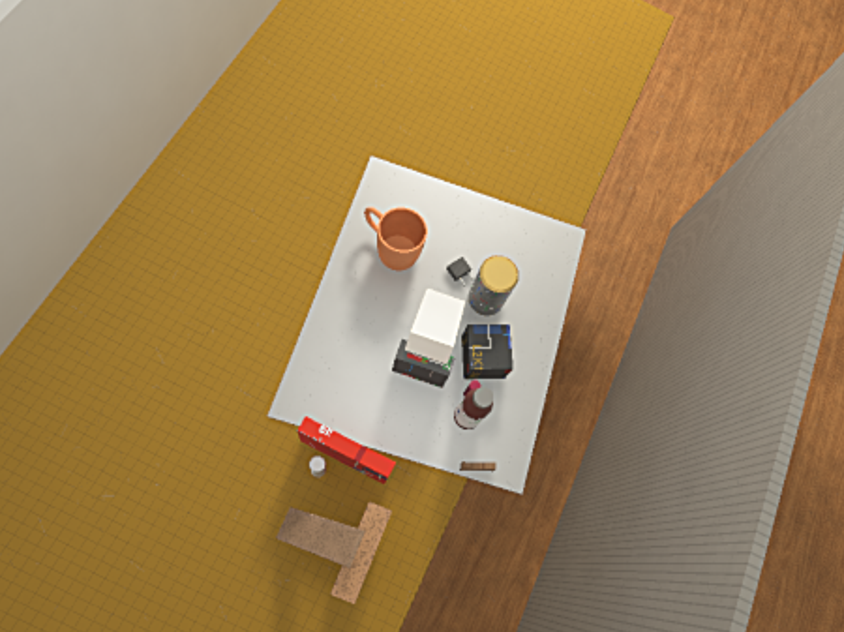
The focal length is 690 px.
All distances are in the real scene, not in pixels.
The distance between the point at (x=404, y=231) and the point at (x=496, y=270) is 21 centimetres.
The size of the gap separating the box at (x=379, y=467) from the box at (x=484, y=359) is 19 centimetres.
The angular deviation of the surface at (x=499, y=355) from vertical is 90°.
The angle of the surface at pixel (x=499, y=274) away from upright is 90°.
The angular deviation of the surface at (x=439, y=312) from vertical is 50°.
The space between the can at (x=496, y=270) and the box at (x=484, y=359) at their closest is 4 centimetres.
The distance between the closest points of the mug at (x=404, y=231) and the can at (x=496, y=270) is 10 centimetres.
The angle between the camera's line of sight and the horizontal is 70°.
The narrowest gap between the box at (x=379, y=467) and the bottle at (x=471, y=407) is 13 centimetres.
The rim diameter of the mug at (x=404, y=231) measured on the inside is 8 centimetres.
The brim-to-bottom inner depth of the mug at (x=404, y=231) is 9 centimetres.
